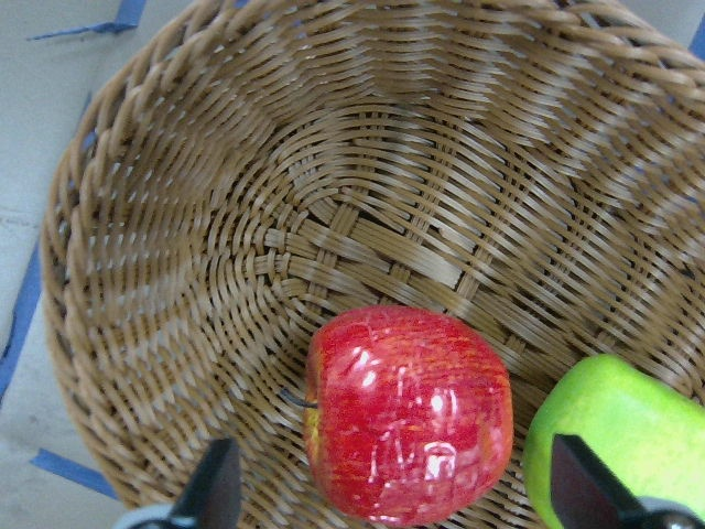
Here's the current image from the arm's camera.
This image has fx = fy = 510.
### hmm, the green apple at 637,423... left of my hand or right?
right

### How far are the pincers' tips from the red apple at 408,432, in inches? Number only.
0.3

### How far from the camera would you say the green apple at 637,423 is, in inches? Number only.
7.2

